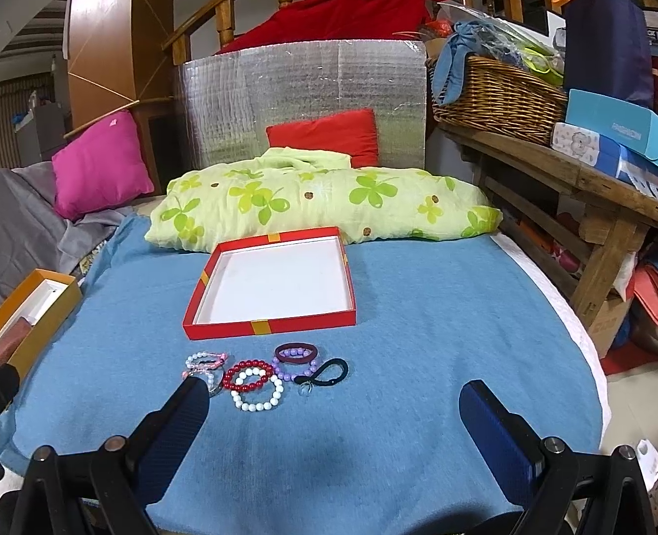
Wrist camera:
- Between the surface at 313,346 and the surface at 573,293, which is nearer the lens?
- The surface at 313,346.
- Find the depth of the surface at 404,480.
- 248 mm.
- Depth comparison between the surface at 192,521 and the surface at 221,162: which is farther?
- The surface at 221,162.
- how far is the surface at 221,104 from the surface at 573,293 in real life
- 1384 mm.
- Need the farther of the surface at 221,104 and the surface at 459,334 from the camera.
- The surface at 221,104.
- What's the length of the vector from the surface at 313,346 to the surface at 192,521?
- 275 mm.
